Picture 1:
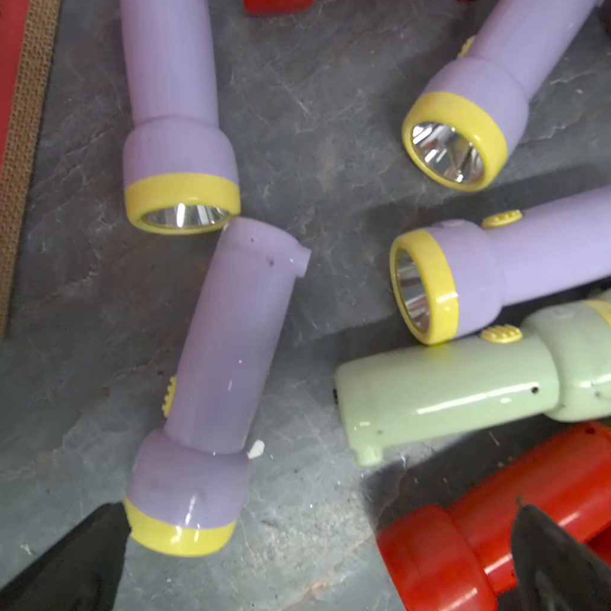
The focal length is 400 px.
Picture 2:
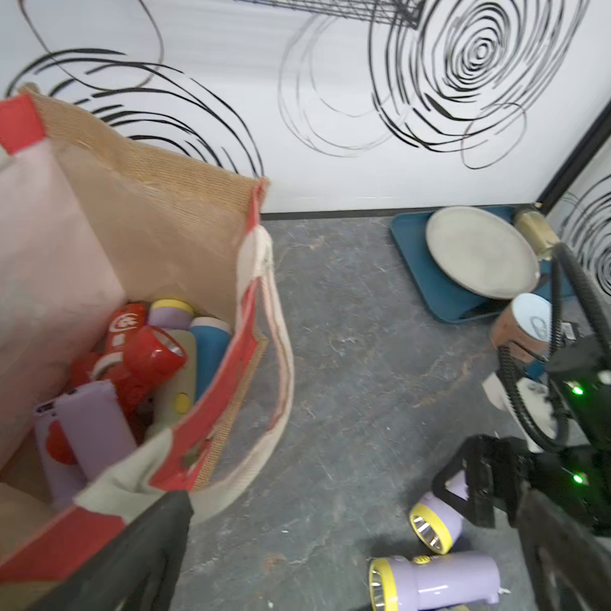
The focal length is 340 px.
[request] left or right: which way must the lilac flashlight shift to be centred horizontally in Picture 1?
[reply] right
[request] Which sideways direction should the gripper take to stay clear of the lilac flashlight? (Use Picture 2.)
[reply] left
